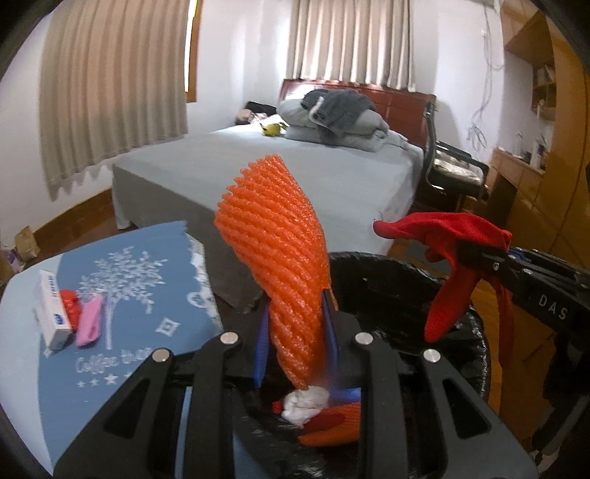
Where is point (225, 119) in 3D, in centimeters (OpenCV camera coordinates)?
(-89.9, -152.3, 243.1)

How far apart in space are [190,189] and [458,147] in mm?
2313

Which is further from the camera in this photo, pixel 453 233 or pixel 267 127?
pixel 267 127

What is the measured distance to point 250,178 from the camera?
0.131 meters

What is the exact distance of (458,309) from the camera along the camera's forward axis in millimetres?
129

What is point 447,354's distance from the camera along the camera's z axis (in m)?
0.230

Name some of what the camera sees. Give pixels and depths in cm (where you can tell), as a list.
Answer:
- red scrap (70,306)
- black-lined bin (387,280): 33.2 cm
- white box (52,310)
- orange foam net (280,236)
- blue cloth (140,295): 25.7 cm

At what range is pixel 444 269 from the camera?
109.0 centimetres

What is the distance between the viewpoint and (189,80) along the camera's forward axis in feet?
5.749

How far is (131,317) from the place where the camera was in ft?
0.740

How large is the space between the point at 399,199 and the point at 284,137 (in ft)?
3.371

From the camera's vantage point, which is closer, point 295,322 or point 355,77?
point 295,322

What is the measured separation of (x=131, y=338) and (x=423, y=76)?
2620 millimetres

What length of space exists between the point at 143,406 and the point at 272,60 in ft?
10.746

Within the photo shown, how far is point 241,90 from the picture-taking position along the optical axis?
241.4 centimetres

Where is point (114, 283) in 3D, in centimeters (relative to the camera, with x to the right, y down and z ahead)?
(-28.7, 6.5, 26.5)

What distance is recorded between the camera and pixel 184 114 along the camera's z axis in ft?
5.981
